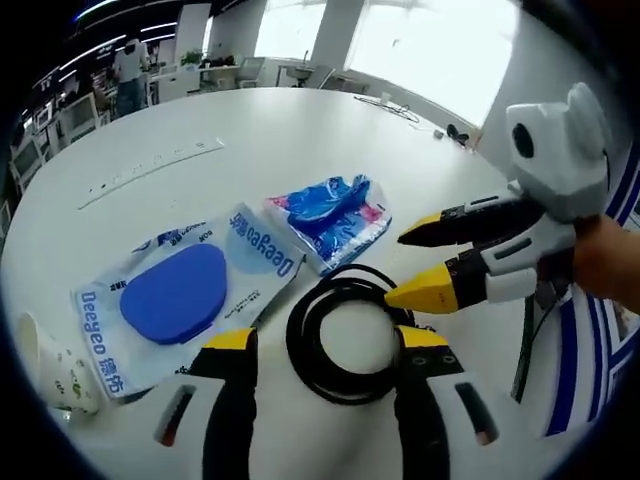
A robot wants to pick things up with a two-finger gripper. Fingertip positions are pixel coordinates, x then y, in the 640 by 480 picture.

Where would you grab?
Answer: [[292, 204], [339, 243]]

